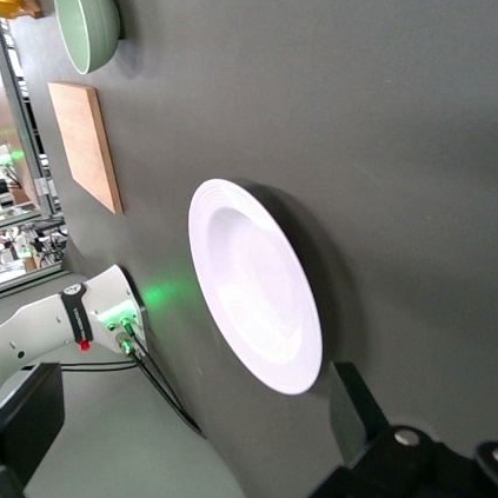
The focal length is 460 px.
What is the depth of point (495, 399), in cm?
27.5
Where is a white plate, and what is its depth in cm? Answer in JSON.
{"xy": [252, 277], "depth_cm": 47.8}
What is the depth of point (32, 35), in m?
1.087
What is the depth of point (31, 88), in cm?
132.4
